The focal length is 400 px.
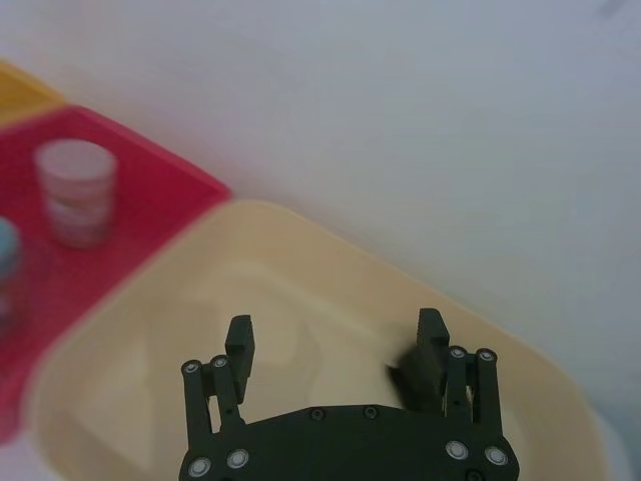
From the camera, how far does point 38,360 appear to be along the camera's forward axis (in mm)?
191

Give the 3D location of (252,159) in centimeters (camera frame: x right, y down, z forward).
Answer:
(-7.4, -8.6, 42.1)

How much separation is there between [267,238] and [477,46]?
0.233m

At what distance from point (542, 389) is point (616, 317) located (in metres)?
0.098

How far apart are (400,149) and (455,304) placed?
145 millimetres

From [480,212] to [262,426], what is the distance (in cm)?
30.7

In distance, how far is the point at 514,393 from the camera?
1.205 ft

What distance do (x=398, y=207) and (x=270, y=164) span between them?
5.53 inches

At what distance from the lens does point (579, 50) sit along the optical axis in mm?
264

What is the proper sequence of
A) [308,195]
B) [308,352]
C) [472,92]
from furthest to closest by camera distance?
1. [308,195]
2. [308,352]
3. [472,92]

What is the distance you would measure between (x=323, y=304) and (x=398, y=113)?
0.609ft

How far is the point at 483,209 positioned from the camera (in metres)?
0.356

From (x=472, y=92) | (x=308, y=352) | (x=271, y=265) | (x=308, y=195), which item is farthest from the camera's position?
(x=308, y=195)

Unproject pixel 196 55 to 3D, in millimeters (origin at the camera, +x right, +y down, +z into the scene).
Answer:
(-121, -178, 377)

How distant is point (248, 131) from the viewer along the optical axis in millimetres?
405

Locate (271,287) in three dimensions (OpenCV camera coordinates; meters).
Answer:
(-0.047, 0.044, 0.370)

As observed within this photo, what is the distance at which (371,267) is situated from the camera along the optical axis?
348 millimetres

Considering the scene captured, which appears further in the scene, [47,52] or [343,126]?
[47,52]

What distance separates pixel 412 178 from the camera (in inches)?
14.49

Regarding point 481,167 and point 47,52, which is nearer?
point 481,167

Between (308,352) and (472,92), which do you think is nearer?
(472,92)

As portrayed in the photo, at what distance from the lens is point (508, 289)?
39.2 centimetres

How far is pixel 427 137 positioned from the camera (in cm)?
34.1
